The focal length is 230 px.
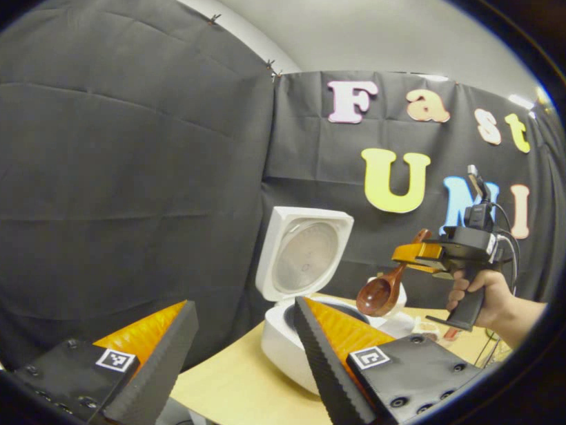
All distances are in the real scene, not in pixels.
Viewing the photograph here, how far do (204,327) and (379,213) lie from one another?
1.004 meters

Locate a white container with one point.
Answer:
[400,294]

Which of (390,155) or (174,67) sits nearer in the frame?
(174,67)

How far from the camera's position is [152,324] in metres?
0.096

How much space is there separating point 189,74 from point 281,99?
665 mm

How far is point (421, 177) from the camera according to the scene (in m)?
0.913

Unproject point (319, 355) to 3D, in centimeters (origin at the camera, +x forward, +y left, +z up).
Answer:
(8.7, -2.2, -8.0)

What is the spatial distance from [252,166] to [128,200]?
648 mm

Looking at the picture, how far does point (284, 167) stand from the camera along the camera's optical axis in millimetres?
1143

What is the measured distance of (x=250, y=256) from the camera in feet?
3.563

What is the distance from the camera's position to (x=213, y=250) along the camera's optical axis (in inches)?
34.24

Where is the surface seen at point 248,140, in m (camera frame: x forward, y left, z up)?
(1.017, 0.159, 0.400)

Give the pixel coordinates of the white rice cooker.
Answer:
[286,352]

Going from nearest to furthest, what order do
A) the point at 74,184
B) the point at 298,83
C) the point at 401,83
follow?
the point at 74,184 < the point at 401,83 < the point at 298,83

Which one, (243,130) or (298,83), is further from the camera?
(298,83)

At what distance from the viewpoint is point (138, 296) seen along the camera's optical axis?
1.871 feet

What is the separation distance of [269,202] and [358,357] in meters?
1.096

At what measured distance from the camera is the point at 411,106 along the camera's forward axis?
0.945m

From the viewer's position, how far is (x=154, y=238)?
0.626 meters
